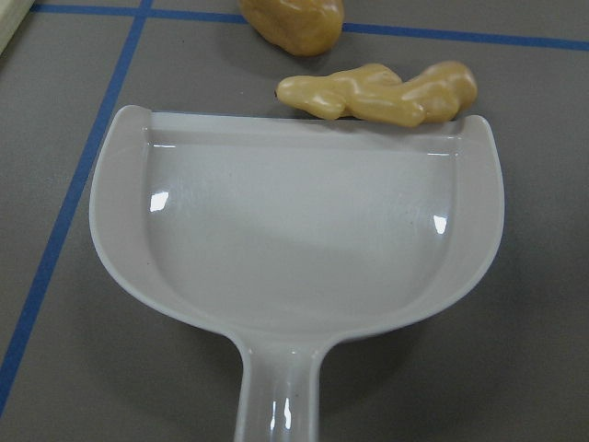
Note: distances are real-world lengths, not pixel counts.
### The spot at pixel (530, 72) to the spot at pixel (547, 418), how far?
23.7 centimeters

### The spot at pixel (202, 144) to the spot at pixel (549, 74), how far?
25.9 centimeters

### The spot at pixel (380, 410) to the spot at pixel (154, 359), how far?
12.5 centimeters

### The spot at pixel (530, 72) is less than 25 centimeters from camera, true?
no

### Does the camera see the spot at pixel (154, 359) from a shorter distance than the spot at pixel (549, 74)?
yes

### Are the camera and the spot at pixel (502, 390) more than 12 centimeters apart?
yes

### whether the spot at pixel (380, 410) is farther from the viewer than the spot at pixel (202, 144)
no

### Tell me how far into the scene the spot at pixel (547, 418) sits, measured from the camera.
22.0 centimeters

